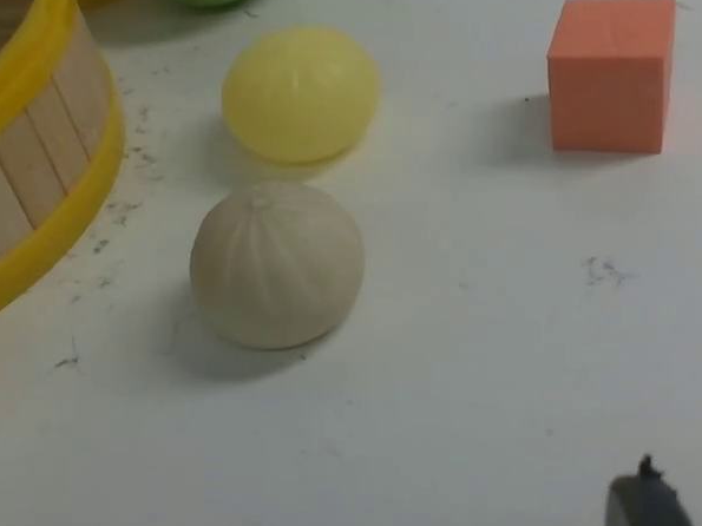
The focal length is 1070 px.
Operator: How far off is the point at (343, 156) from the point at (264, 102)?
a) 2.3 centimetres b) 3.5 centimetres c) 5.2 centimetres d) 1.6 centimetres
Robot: b) 3.5 centimetres
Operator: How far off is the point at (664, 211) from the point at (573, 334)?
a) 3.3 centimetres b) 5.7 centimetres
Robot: b) 5.7 centimetres
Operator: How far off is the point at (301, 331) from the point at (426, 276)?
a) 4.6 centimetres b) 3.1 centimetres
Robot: a) 4.6 centimetres
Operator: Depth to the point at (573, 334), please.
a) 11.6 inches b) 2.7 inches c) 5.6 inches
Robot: a) 11.6 inches
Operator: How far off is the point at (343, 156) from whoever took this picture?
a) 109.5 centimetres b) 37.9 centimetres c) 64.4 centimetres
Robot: b) 37.9 centimetres
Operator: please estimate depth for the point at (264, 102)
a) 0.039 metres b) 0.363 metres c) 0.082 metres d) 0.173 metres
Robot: b) 0.363 metres
